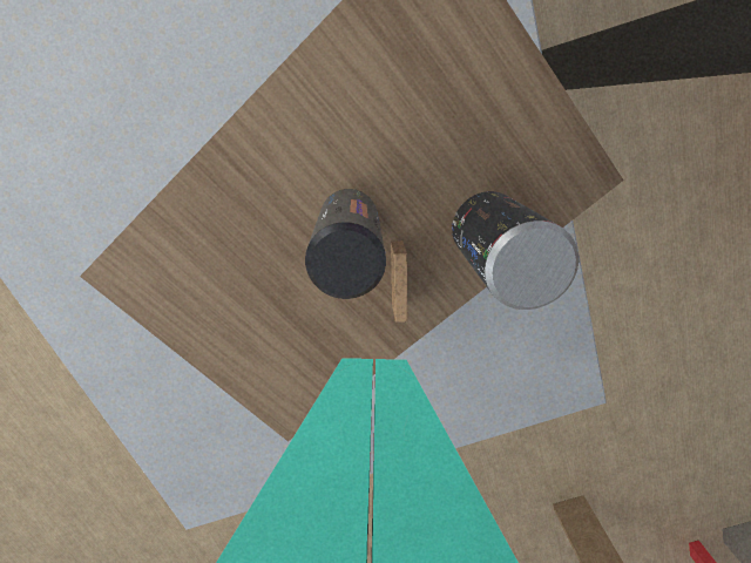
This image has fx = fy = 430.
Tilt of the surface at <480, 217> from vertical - 0 deg
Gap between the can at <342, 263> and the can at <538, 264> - 7.0 cm
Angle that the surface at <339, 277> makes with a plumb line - 90 deg
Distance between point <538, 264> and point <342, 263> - 13.5 cm
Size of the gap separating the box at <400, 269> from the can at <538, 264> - 4.7 cm
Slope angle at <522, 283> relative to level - 0 deg
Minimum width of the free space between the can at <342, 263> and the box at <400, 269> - 1.9 cm
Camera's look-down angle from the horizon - 68 deg
